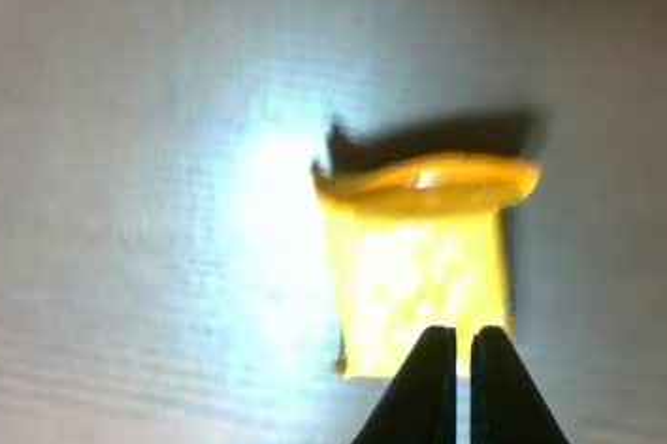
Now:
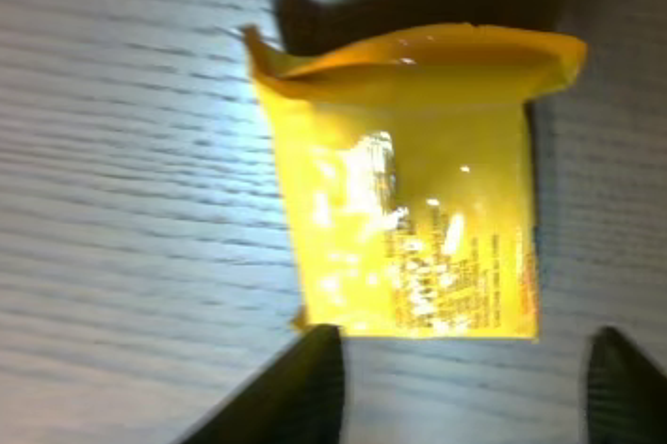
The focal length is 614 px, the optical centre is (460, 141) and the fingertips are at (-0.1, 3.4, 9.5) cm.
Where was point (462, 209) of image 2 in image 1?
[457, 284]
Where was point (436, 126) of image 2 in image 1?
[439, 227]
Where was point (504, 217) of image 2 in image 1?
[486, 289]
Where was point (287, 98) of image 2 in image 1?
[338, 210]
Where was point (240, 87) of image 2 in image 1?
[303, 200]
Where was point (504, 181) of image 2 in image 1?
[485, 264]
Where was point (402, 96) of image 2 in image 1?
[416, 206]
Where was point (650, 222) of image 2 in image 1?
[595, 293]
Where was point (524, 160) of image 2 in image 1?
[499, 249]
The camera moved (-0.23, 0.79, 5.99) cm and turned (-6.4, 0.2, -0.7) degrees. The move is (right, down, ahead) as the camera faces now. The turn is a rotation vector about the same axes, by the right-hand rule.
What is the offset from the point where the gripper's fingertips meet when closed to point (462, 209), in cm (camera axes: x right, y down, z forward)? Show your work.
Match in image 1: (457, 284)
Lens distortion: small
Corrected for the turn = (457, 284) rotated by (6.4, -0.2, 0.7) degrees = (454, 213)
Parallax in x = 454 - 462 = -8 px, too small to triangulate
Depth: about 11.7 cm
Right of the camera = (x - centre x) * depth / focal length = (462 - 460) * 11.7 / 614 = 0.0 cm
Down from the camera = (y - centre y) * depth / focal length = (209 - 141) * 11.7 / 614 = 1.3 cm
Offset = (right, down, depth) - fingertips = (0.0, 1.3, 11.7) - (-0.1, 3.4, 9.5) = (0.1, -2.1, 2.2) cm
Between the fingers? no
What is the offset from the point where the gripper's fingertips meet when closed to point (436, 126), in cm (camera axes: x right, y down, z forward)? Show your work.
Match in image 1: (439, 227)
Lens distortion: small
Corrected for the turn = (439, 227) rotated by (6.4, -0.2, 0.7) degrees = (436, 158)
Parallax in y = 158 - 126 = 32 px
Pixels from centre = 158 - 141 = 17 px
Depth = (focal length * move down - pixels from centre * move ahead) / parallax = (614 * 0.79 - 17 * 5.99) / 32 = (485.06 - 101.83) / 32 = 383.23 / 32 = 12.0 cm
Right of the camera = (x - centre x) * depth / focal length = (436 - 460) * 12.0 / 614 = -0.5 cm
Down from the camera = (y - centre y) * depth / focal length = (126 - 141) * 12.0 / 614 = -0.3 cm
Offset = (right, down, depth) - fingertips = (-0.5, -0.3, 12.0) - (-0.1, 3.4, 9.5) = (-0.4, -3.7, 2.5) cm
Between the fingers? no
